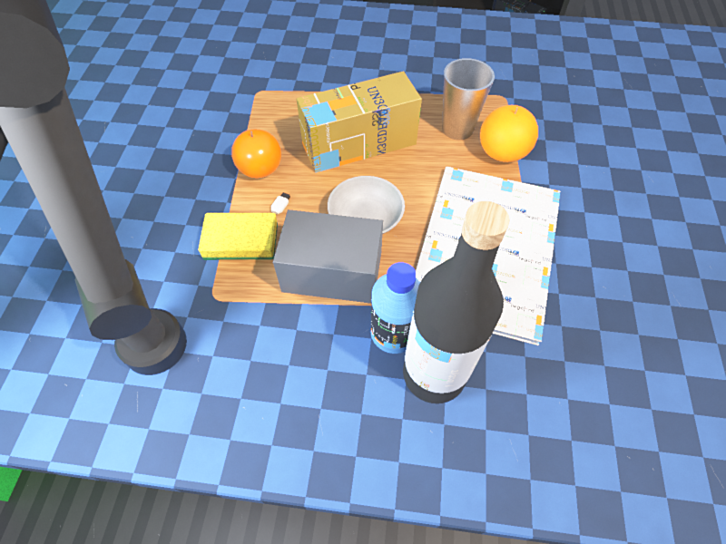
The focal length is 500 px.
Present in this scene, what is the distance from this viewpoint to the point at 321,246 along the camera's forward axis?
1.989ft

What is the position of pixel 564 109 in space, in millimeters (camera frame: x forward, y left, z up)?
(841, -336, 272)

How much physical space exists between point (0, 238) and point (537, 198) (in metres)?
0.762

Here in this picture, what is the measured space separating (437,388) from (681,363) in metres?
0.313

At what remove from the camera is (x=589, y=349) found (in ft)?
2.022

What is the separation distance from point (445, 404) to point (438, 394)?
35 mm

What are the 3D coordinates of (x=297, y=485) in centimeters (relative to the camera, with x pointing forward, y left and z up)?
(53.6, 7.0, -22.7)

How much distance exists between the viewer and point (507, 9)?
6.401 feet

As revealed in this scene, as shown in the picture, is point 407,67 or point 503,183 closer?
point 503,183

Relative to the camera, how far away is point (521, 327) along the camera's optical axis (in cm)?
61.9

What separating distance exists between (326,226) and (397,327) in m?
0.161

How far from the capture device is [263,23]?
0.968 meters

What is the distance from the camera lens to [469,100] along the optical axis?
725 millimetres

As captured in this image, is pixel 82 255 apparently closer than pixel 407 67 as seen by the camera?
Yes

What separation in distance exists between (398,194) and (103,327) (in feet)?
1.333

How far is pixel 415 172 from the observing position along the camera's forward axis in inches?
30.20

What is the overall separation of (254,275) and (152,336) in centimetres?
15.8

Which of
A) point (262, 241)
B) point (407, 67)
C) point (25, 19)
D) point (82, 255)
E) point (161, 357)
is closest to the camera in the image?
point (25, 19)

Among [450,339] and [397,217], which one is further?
[397,217]

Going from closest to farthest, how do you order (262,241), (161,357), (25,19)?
(25,19) < (161,357) < (262,241)

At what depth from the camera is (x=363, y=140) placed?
748 millimetres

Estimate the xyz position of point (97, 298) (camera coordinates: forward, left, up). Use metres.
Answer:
(0.473, 0.249, -0.025)

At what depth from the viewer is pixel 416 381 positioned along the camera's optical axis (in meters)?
0.548
